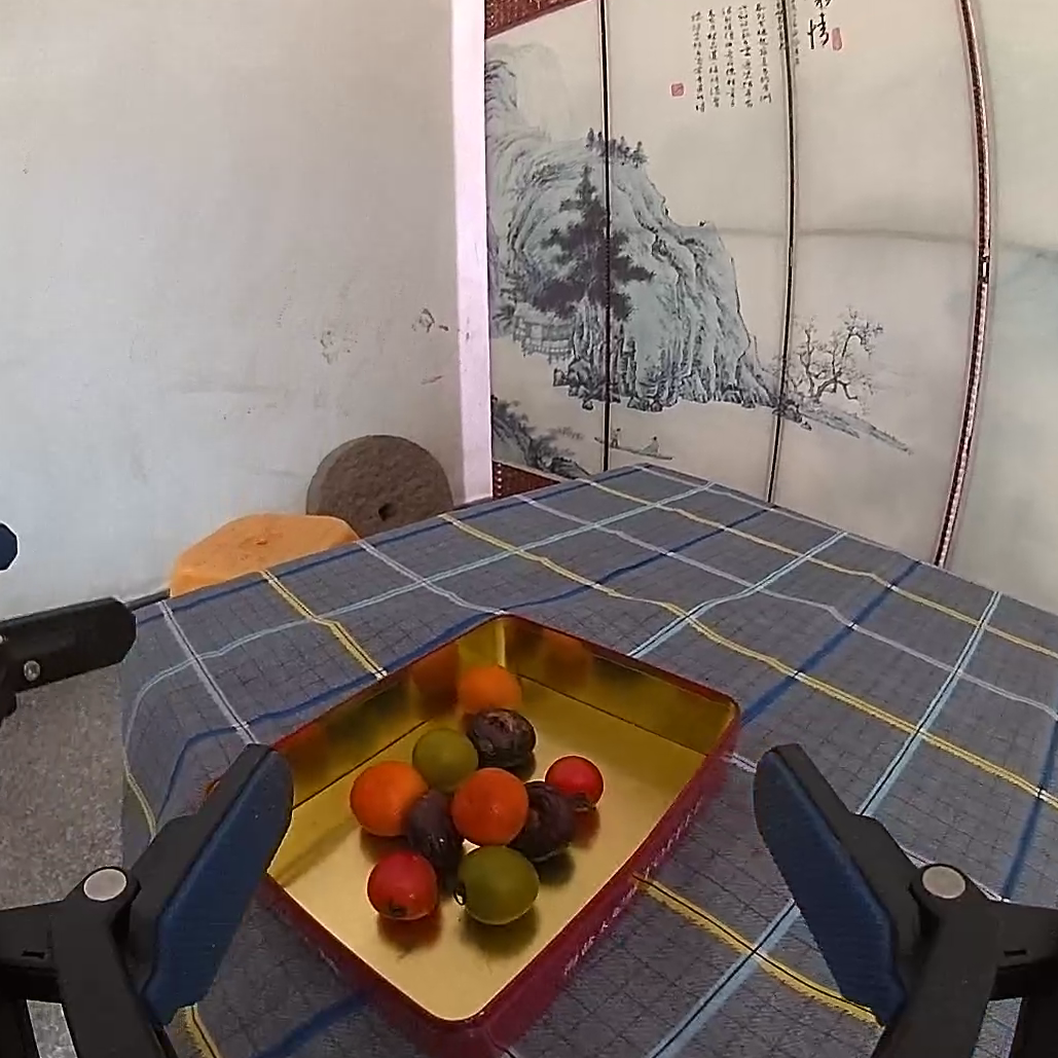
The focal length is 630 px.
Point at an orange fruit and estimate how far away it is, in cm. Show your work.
Location: (488, 803)
Edges: (460, 786), (522, 827)
Size in the image = √((522 − 460)² + (827 − 786)²) = 74 px
Actual size ≈ 3.4 cm
Depth = focal length × actual size ÷ size in the image = 630 × 3.4 ÷ 74 = 28.9 cm
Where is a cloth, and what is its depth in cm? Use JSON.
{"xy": [1015, 748], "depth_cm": 33.5}
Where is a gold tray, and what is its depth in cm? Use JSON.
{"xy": [461, 984], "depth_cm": 22.9}
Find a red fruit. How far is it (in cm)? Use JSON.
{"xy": [403, 886], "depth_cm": 24.9}
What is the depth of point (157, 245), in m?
1.235
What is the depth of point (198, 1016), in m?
0.206
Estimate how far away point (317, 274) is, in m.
1.551
